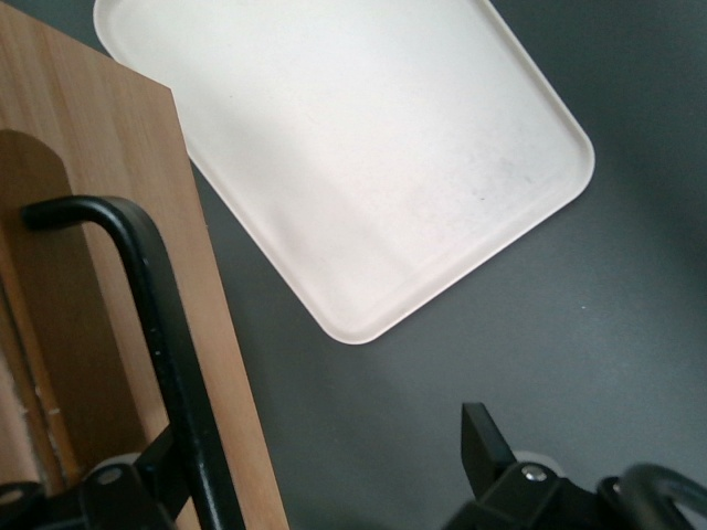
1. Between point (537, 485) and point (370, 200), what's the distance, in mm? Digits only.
300
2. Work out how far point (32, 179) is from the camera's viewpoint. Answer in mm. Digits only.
127
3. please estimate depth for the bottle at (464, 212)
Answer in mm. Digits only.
not in frame
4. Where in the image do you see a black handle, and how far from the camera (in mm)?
(166, 331), 113 millimeters
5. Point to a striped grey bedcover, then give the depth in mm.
no striped grey bedcover in this image
